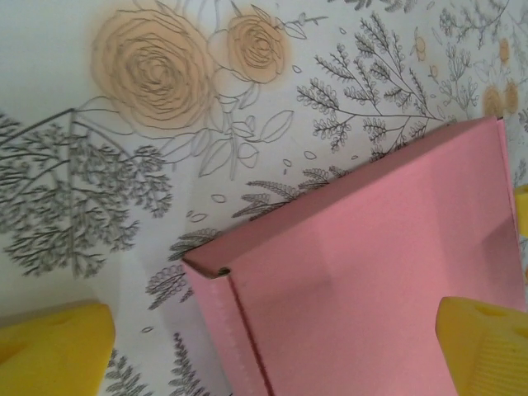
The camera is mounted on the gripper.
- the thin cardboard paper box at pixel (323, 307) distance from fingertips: 23 millimetres
